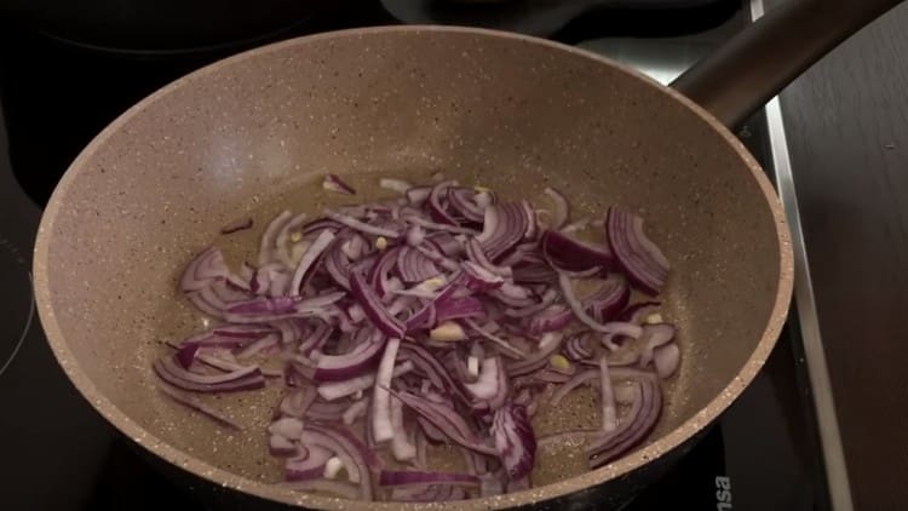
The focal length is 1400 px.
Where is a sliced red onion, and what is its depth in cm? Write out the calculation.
Position in the image: (208, 379)
Opposite edges: (155, 372), (264, 384)
Span in the image = sqrt((264 - 155)^2 + (384 - 372)^2) = 110 px
True span: about 4.2 cm
Distance = focal length * true span / span in the image = 1400 * 4.2 / 110 = 53.5 cm
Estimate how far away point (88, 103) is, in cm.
65.6
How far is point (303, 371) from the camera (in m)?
0.539
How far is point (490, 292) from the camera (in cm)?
56.6
